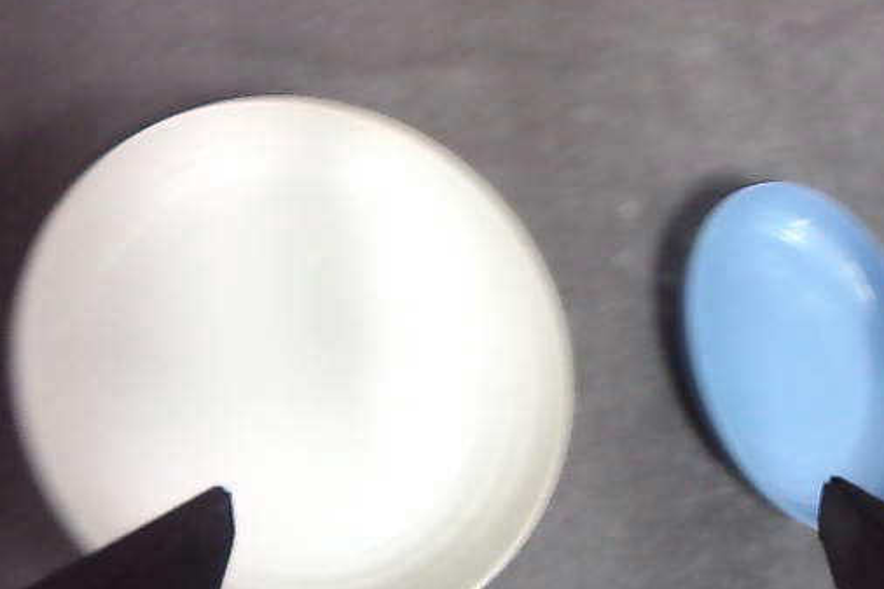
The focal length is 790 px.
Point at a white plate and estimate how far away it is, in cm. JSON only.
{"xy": [292, 367], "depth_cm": 30.5}
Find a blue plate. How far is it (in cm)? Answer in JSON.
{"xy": [809, 345], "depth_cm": 46.5}
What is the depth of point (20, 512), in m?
0.249
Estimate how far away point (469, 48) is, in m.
0.395
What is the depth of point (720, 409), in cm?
40.7
